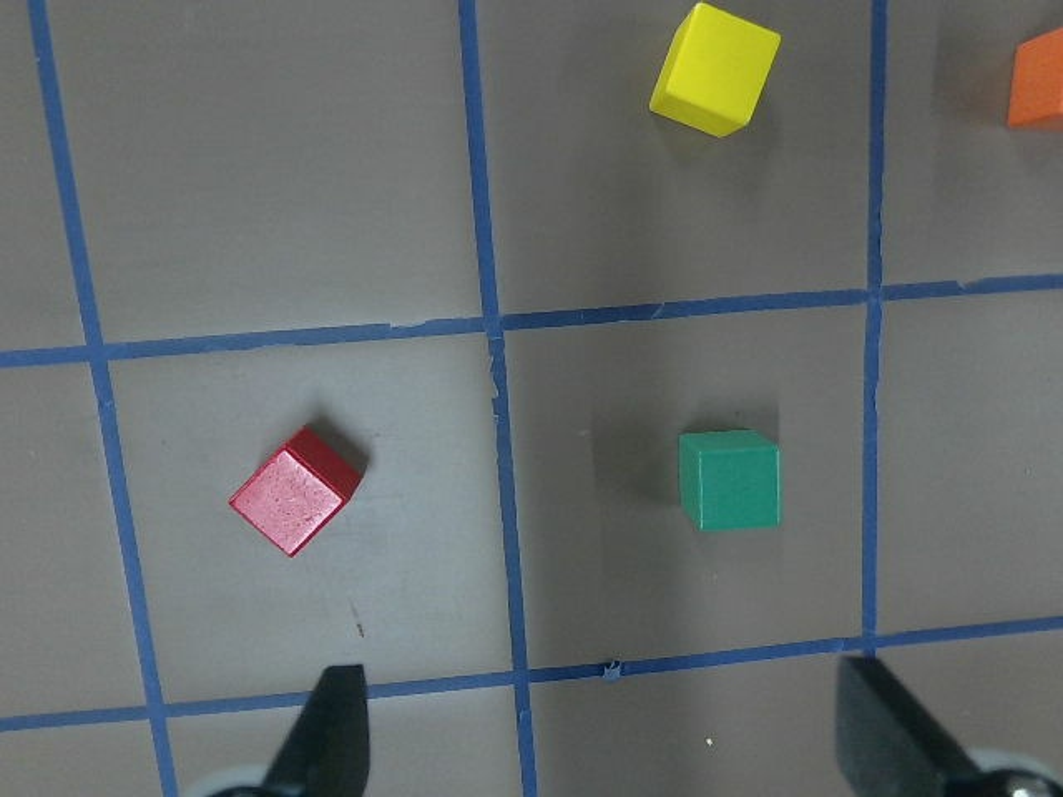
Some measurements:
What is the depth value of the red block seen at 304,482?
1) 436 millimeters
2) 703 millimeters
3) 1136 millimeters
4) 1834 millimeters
1) 436 millimeters
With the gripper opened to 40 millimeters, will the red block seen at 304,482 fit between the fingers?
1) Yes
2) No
2) No
